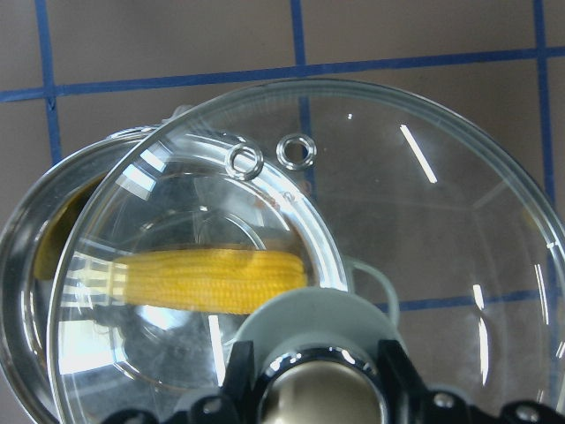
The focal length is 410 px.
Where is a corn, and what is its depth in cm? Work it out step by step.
Location: (205, 280)
Edge pixels: (111, 276), (306, 284)
Apparent span = √((306 − 111)² + (284 − 276)²) = 195 px
Real span ≈ 12.4 cm
Distance from the camera = focal length × real span / apparent span = 410 × 12.4 / 195 = 26.1 cm
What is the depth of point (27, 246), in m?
0.316
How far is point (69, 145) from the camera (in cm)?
39.3
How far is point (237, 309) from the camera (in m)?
0.262
